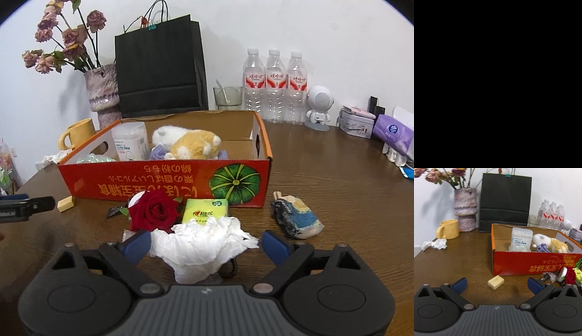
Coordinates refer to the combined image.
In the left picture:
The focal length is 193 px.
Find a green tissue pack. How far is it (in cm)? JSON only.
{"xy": [206, 211], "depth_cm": 21.6}
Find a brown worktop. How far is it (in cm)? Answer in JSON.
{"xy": [336, 181], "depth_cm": 27.6}
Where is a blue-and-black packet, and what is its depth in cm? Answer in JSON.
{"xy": [296, 216], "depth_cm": 19.3}
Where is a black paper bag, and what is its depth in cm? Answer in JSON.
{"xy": [158, 70], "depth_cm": 44.3}
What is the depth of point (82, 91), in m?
0.615
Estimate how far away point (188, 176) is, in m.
0.223
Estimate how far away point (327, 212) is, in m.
0.221
